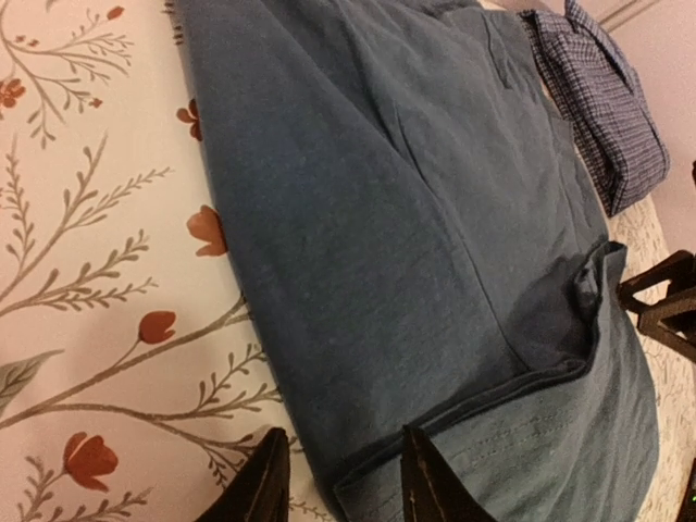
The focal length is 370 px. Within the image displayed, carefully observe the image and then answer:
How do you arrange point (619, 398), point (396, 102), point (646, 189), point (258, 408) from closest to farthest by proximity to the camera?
point (258, 408) → point (396, 102) → point (619, 398) → point (646, 189)

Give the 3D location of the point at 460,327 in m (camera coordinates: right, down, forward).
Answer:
(0.043, 0.027, 0.132)

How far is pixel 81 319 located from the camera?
0.079 meters

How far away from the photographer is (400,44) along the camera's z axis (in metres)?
0.160

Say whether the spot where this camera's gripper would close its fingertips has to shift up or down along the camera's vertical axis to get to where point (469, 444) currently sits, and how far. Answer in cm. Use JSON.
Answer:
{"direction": "down", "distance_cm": 1.8}

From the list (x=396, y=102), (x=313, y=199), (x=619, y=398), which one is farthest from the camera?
(x=619, y=398)

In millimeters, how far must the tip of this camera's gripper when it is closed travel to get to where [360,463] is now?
16

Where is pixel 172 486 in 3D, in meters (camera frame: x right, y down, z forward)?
(-0.046, 0.061, 0.078)

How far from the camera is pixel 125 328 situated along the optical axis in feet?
0.277

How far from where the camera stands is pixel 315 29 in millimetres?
137

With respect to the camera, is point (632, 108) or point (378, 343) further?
point (632, 108)

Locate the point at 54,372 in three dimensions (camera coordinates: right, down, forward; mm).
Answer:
(-74, 30, 71)

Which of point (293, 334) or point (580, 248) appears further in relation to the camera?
point (580, 248)

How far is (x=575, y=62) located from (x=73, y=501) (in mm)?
399

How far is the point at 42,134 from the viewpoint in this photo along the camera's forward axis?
0.082 meters

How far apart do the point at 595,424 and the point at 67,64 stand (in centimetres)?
30.3

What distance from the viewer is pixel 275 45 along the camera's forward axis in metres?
0.127

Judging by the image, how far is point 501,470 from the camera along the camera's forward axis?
0.123 meters

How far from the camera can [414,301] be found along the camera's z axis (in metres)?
0.126

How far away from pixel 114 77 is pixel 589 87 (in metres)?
0.336

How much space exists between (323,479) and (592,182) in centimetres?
31.6

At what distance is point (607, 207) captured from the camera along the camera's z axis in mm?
272

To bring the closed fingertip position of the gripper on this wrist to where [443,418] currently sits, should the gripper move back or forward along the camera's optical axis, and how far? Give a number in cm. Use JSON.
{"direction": "forward", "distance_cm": 2.6}

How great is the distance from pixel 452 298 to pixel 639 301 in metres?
0.211

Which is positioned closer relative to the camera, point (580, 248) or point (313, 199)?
point (313, 199)

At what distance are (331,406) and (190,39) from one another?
0.135m

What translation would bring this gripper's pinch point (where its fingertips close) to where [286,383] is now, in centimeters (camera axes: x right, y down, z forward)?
(-1.7, -1.5, 0.8)
